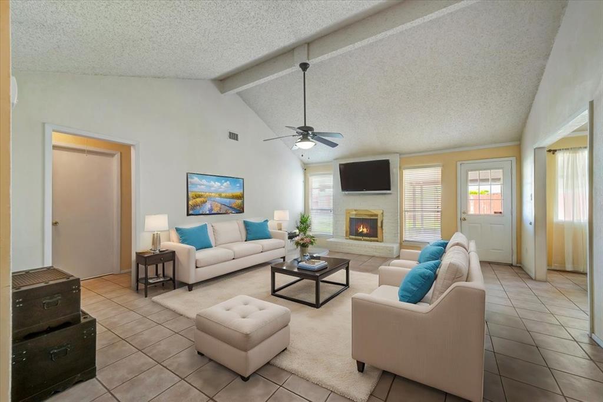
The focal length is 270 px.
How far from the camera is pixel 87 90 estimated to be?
3.63 m

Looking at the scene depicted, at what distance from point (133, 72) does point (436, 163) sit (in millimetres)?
6197

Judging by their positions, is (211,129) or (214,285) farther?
(211,129)

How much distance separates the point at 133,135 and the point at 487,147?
681cm

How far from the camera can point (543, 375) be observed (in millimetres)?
2045

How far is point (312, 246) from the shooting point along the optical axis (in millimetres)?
7938

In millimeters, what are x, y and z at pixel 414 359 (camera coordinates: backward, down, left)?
(-1816, 1073, -766)

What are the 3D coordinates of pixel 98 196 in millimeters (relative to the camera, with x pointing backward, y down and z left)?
(-4723, -78, 3565)

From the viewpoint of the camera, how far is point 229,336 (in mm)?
2035

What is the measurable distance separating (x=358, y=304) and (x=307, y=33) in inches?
141

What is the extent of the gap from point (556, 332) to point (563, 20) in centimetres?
362

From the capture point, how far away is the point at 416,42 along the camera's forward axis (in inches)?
152

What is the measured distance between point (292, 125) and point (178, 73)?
106 inches

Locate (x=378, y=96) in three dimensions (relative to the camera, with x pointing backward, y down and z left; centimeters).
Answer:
(-500, -195, -144)

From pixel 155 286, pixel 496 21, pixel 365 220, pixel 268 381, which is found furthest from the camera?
pixel 365 220

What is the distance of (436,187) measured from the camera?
20.9ft

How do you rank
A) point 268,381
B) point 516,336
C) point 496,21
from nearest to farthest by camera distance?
point 268,381 < point 516,336 < point 496,21

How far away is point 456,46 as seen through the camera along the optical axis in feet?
12.5

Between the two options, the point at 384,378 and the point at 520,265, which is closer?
the point at 384,378

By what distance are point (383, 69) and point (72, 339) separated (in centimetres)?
503

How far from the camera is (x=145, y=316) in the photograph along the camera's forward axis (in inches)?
121

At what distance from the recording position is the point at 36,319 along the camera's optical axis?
6.04 ft

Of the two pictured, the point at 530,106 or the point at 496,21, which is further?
the point at 530,106
